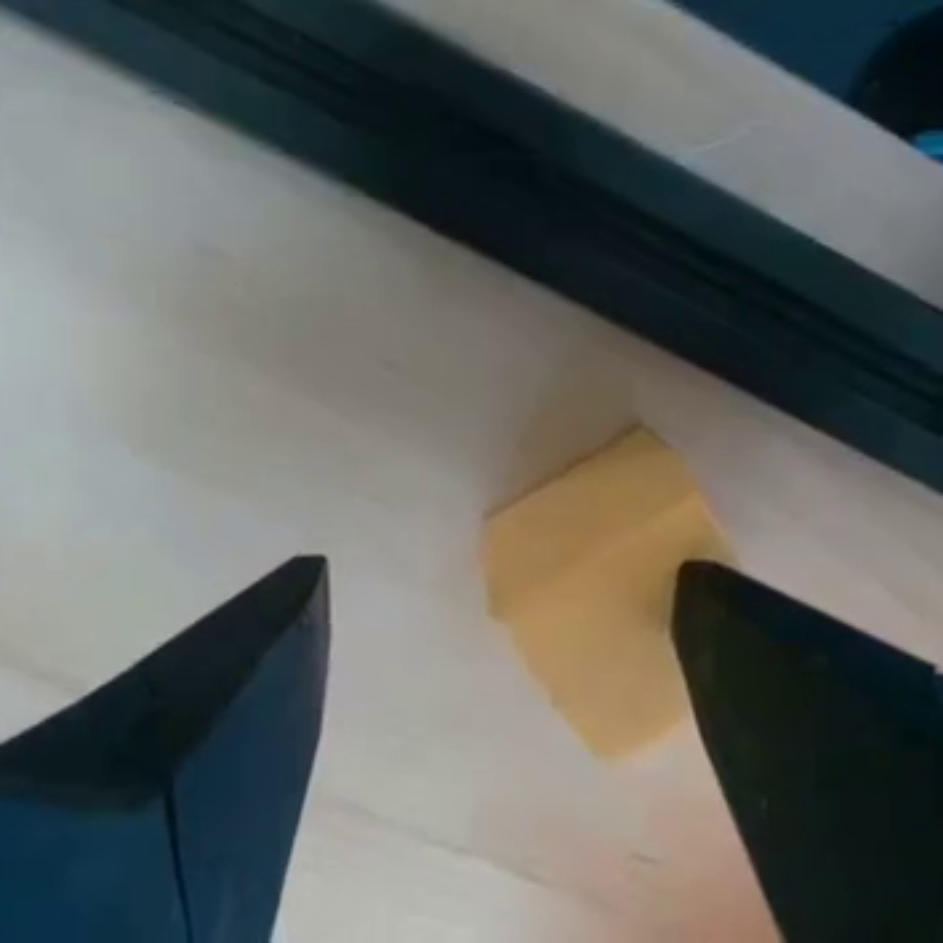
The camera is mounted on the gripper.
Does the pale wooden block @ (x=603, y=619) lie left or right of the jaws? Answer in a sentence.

I'm going with right.

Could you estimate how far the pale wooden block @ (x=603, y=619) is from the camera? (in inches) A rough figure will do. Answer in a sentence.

It's 4 inches away.

